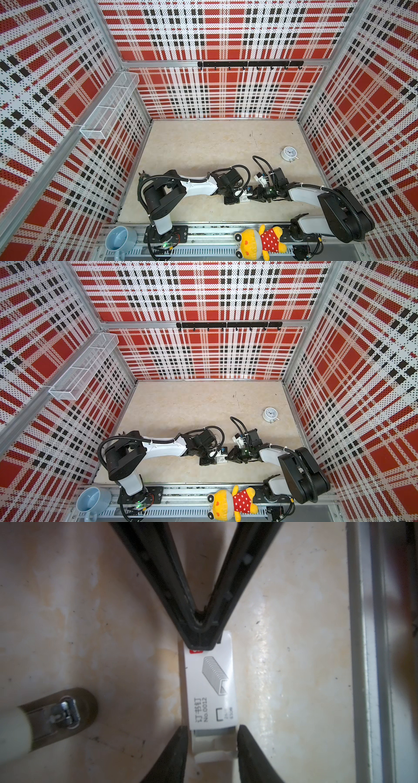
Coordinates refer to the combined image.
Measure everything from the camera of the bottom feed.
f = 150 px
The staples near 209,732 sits 0.5cm from the gripper's fingertips.
